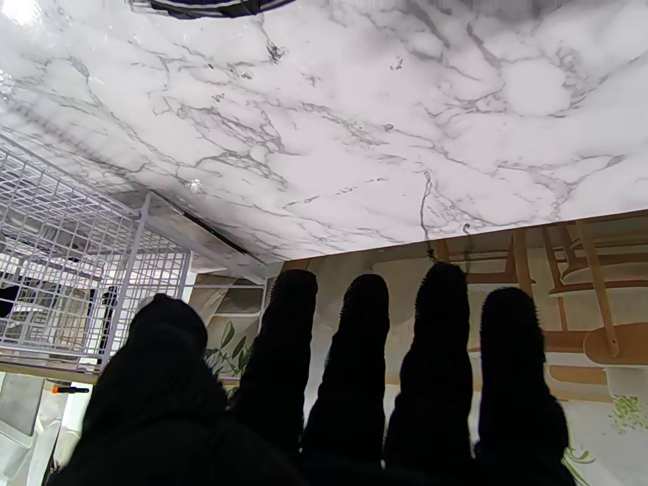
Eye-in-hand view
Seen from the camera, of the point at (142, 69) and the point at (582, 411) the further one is the point at (582, 411).
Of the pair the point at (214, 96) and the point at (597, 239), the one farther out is the point at (597, 239).
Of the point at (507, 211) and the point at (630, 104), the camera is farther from the point at (507, 211).
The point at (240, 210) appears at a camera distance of 39.5 centimetres.
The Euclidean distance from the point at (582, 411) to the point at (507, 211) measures 31.2 centimetres.
